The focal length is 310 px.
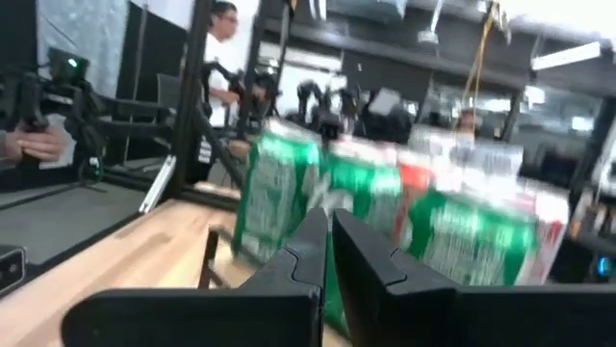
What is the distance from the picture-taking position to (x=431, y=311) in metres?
0.041

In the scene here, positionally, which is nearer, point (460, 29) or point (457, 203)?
point (457, 203)

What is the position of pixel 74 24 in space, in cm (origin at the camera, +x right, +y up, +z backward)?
(-198.0, 124.6, -264.8)

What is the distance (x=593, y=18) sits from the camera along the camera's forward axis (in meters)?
3.522

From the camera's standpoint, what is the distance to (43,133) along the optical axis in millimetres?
690

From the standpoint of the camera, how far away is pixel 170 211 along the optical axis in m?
0.667

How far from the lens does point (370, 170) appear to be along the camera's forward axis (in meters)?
0.237

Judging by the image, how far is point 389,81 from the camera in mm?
3783

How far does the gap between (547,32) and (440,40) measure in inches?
48.15

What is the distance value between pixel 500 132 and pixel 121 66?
4335mm

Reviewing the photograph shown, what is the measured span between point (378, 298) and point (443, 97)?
416.8 centimetres

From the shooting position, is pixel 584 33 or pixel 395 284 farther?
pixel 584 33

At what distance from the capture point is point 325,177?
0.244 meters

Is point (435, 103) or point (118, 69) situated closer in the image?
point (118, 69)

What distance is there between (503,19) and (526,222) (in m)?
4.459

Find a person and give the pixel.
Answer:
[223,40]

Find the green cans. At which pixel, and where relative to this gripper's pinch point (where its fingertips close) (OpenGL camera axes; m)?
(274, 197), offset (-0.037, -0.003, -0.153)

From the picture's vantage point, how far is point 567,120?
373.8 centimetres

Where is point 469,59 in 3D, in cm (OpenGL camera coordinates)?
(194.3, 132.9, -371.5)
